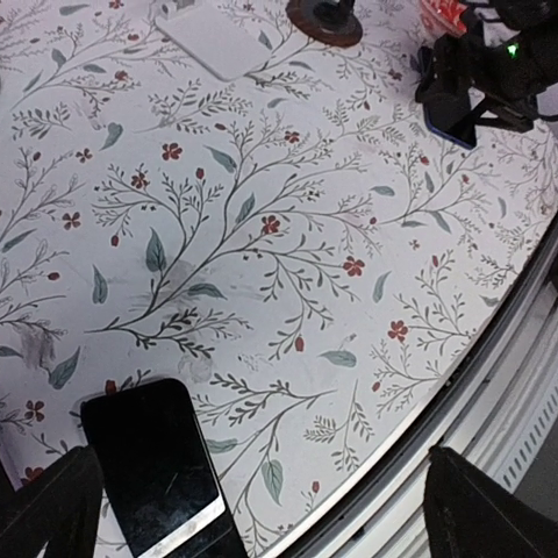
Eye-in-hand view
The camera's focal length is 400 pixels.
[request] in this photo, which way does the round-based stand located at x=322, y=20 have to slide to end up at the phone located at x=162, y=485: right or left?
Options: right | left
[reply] left
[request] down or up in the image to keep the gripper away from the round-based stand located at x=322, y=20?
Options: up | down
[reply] down
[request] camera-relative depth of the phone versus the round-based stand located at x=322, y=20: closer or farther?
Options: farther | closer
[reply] closer
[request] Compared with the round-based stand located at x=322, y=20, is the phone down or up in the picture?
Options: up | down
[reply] down
